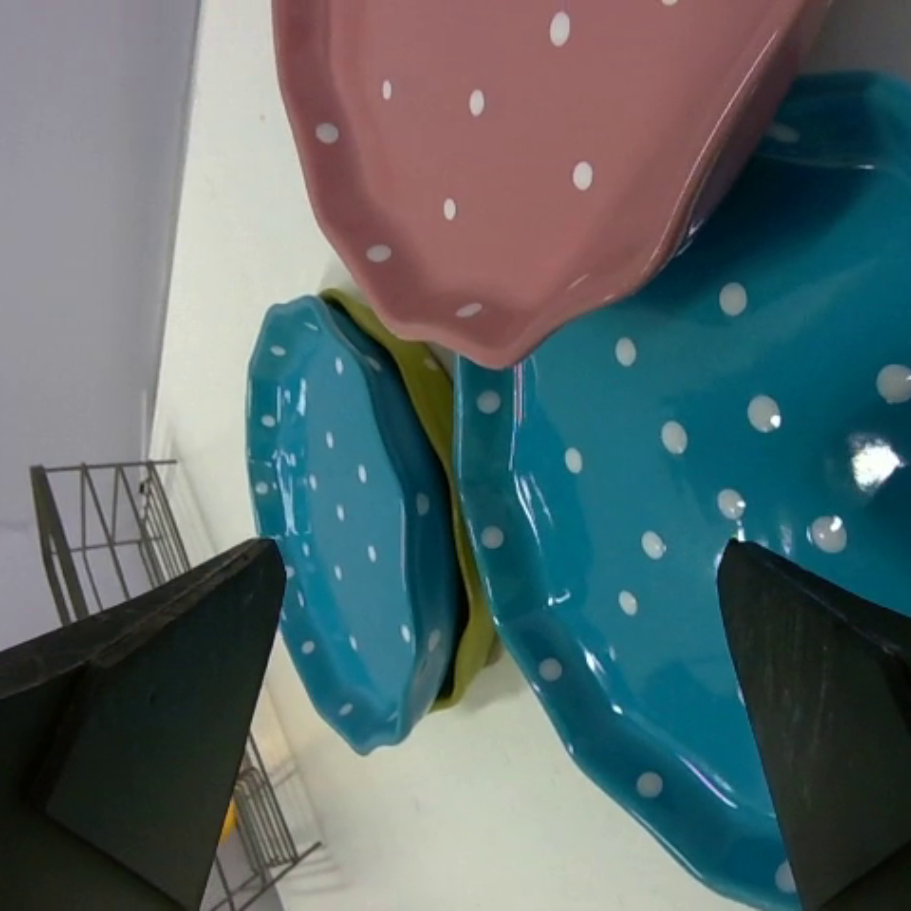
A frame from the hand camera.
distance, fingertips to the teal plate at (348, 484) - 184 millimetres.
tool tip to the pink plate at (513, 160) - 96 millimetres.
